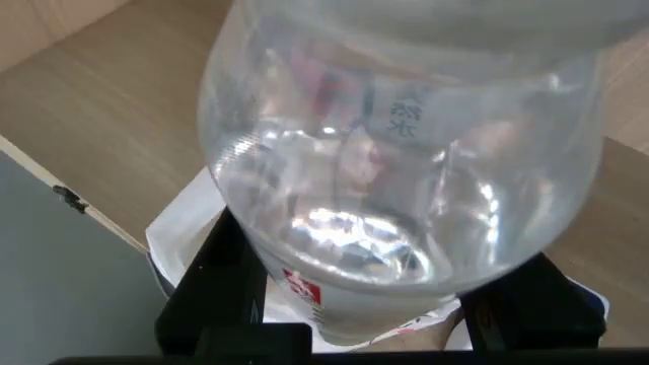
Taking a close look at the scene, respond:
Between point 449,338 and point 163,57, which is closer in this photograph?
point 449,338

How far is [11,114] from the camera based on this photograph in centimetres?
42.0

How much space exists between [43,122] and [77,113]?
40 mm

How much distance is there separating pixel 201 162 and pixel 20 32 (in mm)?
316

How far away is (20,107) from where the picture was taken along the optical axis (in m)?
0.426

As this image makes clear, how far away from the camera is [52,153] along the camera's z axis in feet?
1.293

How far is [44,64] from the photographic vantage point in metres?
0.470

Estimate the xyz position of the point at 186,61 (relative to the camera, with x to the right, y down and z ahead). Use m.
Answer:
(-0.206, -0.185, 0.495)

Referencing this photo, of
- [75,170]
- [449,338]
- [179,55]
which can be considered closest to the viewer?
[449,338]

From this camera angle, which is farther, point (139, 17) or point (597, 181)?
point (139, 17)

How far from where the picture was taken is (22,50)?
44.8 cm

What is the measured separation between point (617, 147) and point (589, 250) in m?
0.186

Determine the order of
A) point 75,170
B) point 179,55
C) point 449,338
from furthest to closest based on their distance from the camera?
point 179,55, point 75,170, point 449,338

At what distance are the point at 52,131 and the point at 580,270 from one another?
648 millimetres

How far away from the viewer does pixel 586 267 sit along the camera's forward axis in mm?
353

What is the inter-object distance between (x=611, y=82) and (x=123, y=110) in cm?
63.1

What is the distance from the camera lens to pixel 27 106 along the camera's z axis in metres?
0.428

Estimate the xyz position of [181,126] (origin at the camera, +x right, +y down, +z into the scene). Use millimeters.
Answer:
(-185, -75, 429)

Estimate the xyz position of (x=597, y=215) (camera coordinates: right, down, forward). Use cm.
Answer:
(33.5, 3.9, 38.9)

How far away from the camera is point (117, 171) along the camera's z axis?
1.270 feet

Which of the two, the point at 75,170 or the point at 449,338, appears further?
the point at 75,170

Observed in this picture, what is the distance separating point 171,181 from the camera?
0.385m

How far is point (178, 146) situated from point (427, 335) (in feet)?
1.166
